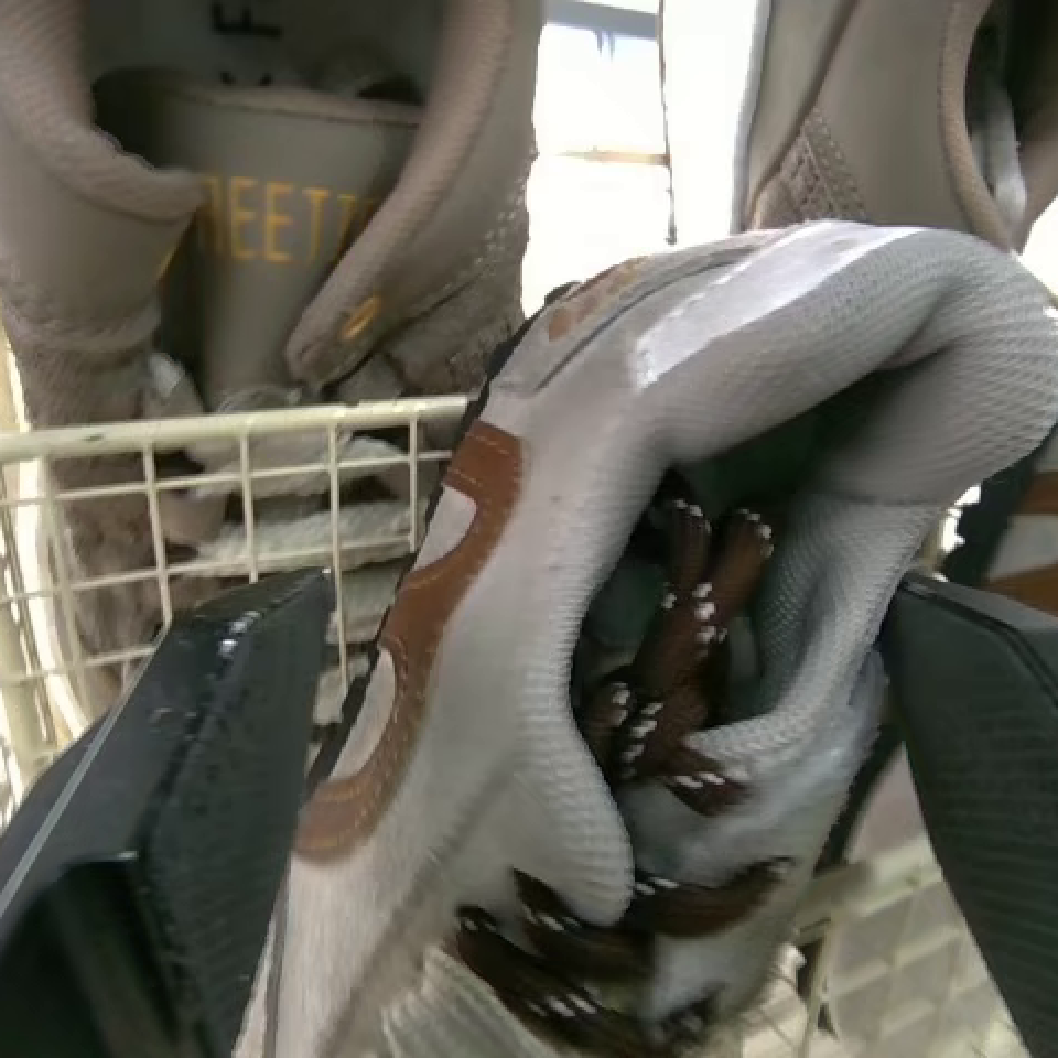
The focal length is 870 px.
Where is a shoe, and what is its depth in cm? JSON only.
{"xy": [554, 854], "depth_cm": 7.9}
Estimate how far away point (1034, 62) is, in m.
0.182
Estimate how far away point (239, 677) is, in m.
0.073
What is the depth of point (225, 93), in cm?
11.9
